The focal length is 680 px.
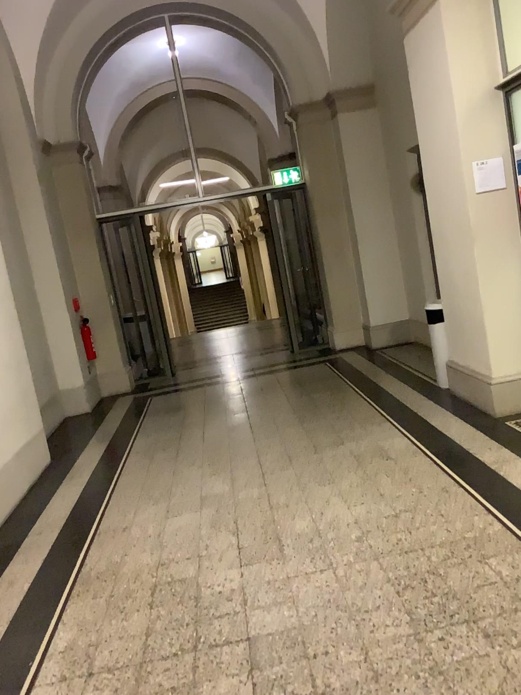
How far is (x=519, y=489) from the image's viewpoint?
3405 millimetres

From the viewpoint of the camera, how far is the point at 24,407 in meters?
5.03

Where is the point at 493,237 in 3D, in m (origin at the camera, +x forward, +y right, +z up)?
(4.52, 1.57, 0.74)

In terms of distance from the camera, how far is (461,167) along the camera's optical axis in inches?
178

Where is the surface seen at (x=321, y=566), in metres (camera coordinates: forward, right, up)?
(3.00, 0.27, -0.96)

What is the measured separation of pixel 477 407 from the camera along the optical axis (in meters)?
4.93

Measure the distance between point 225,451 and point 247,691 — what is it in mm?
2751

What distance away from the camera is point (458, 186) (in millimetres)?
4556

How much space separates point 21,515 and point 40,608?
1.34 m

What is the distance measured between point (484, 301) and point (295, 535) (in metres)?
2.24

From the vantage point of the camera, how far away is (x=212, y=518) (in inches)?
149

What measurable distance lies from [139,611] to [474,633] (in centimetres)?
139

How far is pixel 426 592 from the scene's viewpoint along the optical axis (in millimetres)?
2644

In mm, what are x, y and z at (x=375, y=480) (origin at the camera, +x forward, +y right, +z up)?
(3906, 660, -763)

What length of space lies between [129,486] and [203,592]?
1.69 m

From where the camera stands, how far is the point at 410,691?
2.11 meters

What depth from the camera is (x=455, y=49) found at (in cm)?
439
